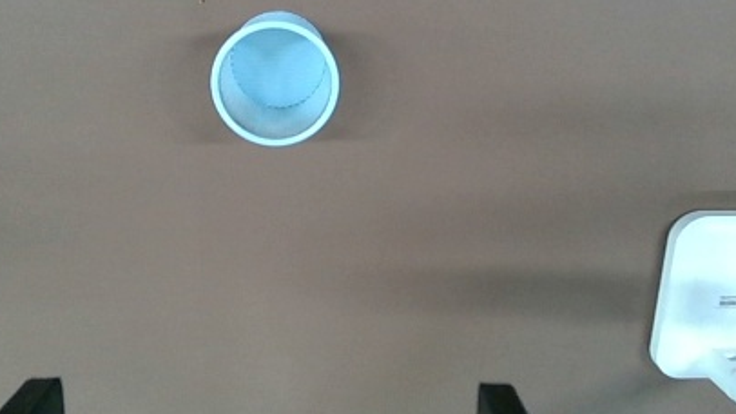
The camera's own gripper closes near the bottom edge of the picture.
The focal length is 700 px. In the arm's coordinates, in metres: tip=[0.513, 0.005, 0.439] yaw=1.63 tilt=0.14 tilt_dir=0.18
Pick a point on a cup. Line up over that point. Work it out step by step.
Cup: pixel (274, 69)
Where the gripper would land: (297, 87)
Error right in the image ≈ -0.018 m
Error up in the image ≈ 0.015 m
Image right, in the arm's axes = (cos(yaw), sin(yaw)) = (cos(1.63), sin(1.63)) = (-0.059, 0.998)
Image up, in the arm's axes = (-sin(yaw), cos(yaw)) = (-0.998, -0.059)
Move = error right × image right + error up × image up = -0.018 × (-0.059, 0.998) + 0.015 × (-0.998, -0.059) = (-0.014, -0.019) m
Target = tip + move = (0.513, 0.005) + (-0.014, -0.019) = (0.499, -0.014) m
Length of the move = √((-0.014)² + (-0.019)²) = 0.024 m
Lined up to begin with (within 0.02 m)? 0.024 ≥ 0.02, so no
